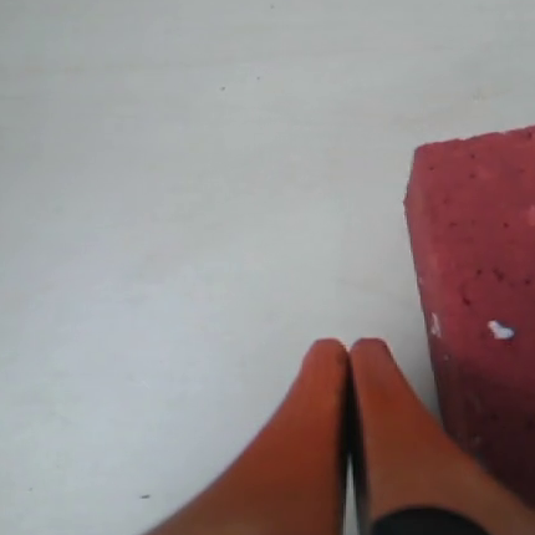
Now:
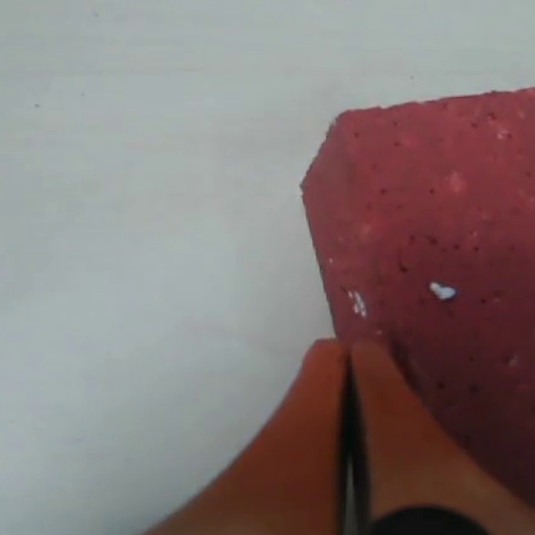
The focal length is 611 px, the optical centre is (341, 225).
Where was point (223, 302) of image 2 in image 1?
[353, 243]
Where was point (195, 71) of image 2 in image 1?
[340, 34]
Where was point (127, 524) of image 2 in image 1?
[265, 418]
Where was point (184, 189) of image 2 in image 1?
[325, 141]
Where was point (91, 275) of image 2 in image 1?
[246, 213]
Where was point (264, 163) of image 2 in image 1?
[398, 118]
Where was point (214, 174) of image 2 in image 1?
[352, 128]
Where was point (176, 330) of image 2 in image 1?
[311, 263]
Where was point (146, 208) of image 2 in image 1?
[292, 157]
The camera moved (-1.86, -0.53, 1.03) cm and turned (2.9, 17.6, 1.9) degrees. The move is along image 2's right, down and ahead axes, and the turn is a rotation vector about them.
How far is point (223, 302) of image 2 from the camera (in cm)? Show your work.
In image 1: (353, 243)
Lens distortion: small
With the camera's turn undone = (353, 243) rotated by (-2.9, -17.6, -1.9) degrees = (161, 279)
Disparity in x = 161 - 223 = -62 px
Pixels from centre = 161 - 341 = -180 px
Depth = (focal length * move right - pixels from centre * move ahead) / disparity = (611 * (-1.86) - (-180) * 1.03) / (-62) = (-1136.46 - (-185.4)) / (-62) = -951.06 / (-62) = 15.3 cm
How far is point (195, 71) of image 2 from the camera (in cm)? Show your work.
In image 1: (340, 34)
Lens distortion: small
With the camera's turn undone = (340, 34) rotated by (-2.9, -17.6, -1.9) degrees = (141, 62)
Disparity in x = 141 - 195 = -54 px
Pixels from centre = 141 - 341 = -200 px
Depth = (focal length * move right - pixels from centre * move ahead) / disparity = (611 * (-1.86) - (-200) * 1.03) / (-54) = (-1136.46 - (-206)) / (-54) = -930.46 / (-54) = 17.2 cm
